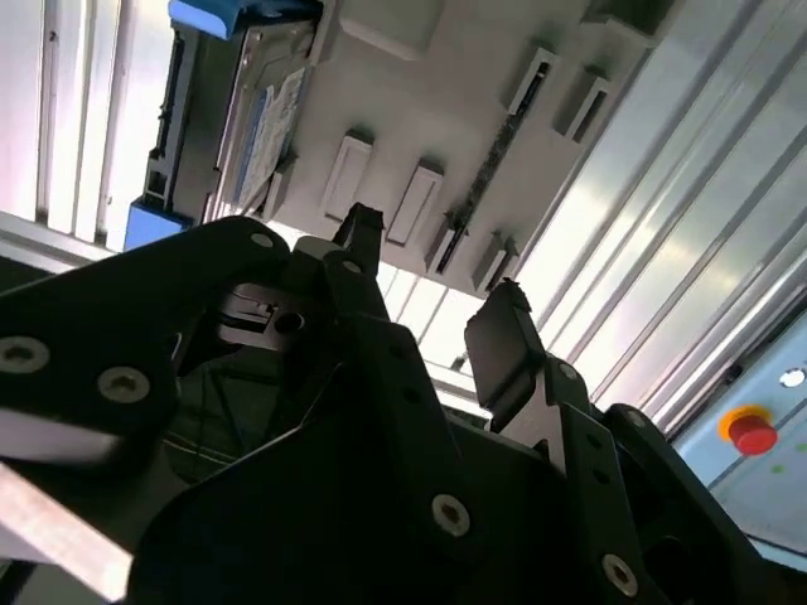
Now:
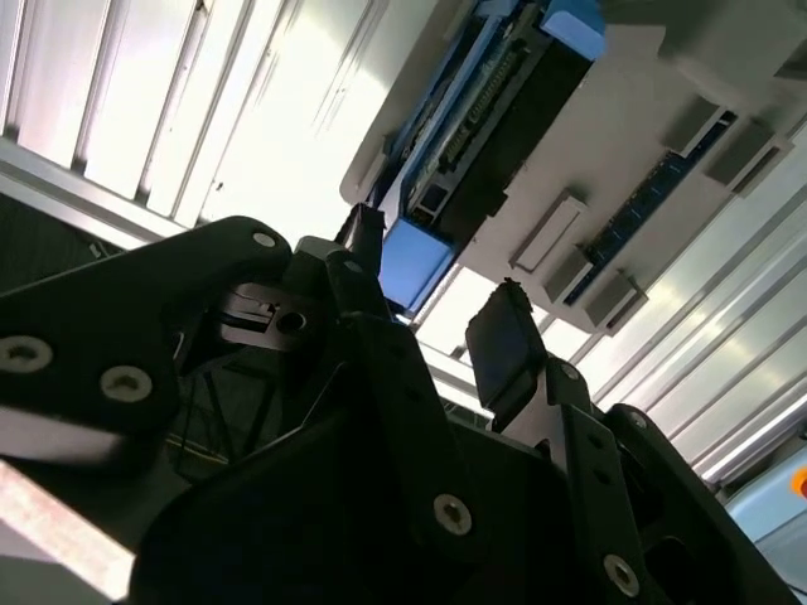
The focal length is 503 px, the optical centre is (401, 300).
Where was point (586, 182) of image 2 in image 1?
[439, 152]
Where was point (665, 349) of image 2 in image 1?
[567, 308]
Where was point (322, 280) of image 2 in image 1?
on the gripper
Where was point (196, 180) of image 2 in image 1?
[86, 196]
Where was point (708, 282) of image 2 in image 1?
[592, 236]
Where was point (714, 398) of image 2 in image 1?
[631, 353]
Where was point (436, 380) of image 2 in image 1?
hidden
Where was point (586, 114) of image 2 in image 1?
[420, 84]
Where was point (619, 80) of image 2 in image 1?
[443, 47]
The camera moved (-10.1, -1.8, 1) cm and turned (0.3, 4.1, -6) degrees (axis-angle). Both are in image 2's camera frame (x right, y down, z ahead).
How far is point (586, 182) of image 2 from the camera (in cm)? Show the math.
Match in image 1: (439, 152)
Lens distortion: small
Corrected for the turn = (439, 152) rotated by (-0.3, -4.1, 6) degrees = (418, 158)
Shift in x = 418 - 586 = -168 px
Pixels from centre = 418 - 401 = 17 px
Depth = (focal length × move right - pixels from centre × move ahead) / shift = (503 × (-10.1) - 17 × 1) / (-168) = (-5080.3 - 17) / (-168) = -5097.3 / (-168) = 30.3 cm
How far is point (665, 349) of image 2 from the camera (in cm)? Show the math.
Match in image 1: (567, 308)
Lens distortion: small
Corrected for the turn = (567, 308) rotated by (-0.3, -4.1, 6) degrees = (526, 326)
Shift in x = 526 - 665 = -139 px
Pixels from centre = 526 - 401 = 125 px
Depth = (focal length × move right - pixels from centre × move ahead) / shift = (503 × (-10.1) - 125 × 1) / (-139) = (-5080.3 - 125) / (-139) = -5205.3 / (-139) = 37.4 cm
